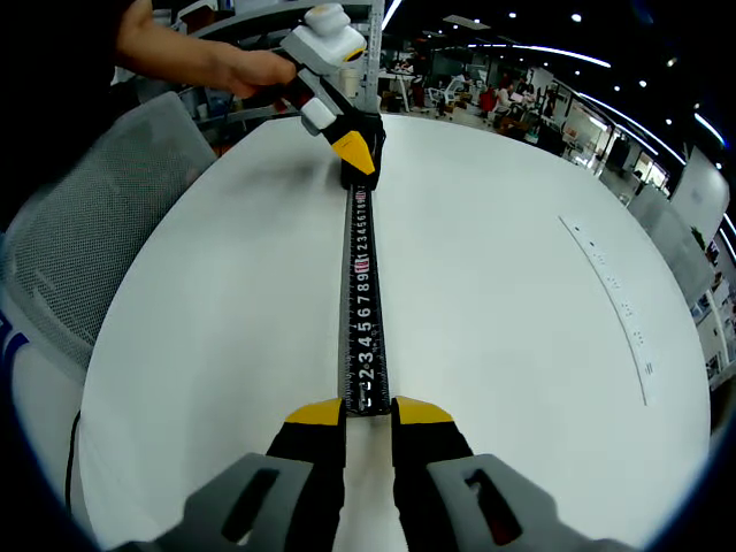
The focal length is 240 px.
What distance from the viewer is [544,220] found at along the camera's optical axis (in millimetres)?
273

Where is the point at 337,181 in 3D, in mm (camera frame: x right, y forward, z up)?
(-44, 281, 130)

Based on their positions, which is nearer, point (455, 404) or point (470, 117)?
point (455, 404)

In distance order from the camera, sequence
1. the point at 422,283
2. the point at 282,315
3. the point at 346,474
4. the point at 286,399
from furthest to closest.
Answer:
1. the point at 422,283
2. the point at 282,315
3. the point at 286,399
4. the point at 346,474

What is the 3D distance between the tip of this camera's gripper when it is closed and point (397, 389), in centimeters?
1.4

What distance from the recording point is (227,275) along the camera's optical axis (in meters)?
0.180

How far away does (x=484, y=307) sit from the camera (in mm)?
176

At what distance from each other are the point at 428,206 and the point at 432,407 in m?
0.219

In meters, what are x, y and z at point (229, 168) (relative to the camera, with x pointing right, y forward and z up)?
(-0.237, 0.316, 0.194)

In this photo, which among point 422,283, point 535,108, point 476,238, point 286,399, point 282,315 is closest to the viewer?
point 286,399

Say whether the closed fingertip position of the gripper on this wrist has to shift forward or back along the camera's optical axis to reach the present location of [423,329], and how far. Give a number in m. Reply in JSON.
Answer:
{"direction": "forward", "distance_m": 0.036}

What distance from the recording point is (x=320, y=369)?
0.460 ft

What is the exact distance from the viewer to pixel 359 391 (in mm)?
119

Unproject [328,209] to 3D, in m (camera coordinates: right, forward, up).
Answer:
(-0.046, 0.240, 0.078)

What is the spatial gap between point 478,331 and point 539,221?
0.221 metres

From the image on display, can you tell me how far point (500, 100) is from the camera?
123.84 inches

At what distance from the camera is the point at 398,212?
24.3cm

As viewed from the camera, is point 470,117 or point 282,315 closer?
point 282,315

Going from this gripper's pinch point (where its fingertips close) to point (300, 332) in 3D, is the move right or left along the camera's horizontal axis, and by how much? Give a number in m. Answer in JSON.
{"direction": "left", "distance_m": 0.052}

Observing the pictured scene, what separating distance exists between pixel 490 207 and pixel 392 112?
4174mm

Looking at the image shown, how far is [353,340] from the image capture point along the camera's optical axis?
0.455 feet

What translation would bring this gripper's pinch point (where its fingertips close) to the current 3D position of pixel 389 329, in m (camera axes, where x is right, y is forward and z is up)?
(0.007, 0.035, 0.033)

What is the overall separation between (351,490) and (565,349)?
19.2 centimetres

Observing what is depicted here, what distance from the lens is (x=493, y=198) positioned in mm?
286

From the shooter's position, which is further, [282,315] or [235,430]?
[282,315]

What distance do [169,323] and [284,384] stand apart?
0.386 ft

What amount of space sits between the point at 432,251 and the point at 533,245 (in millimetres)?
132
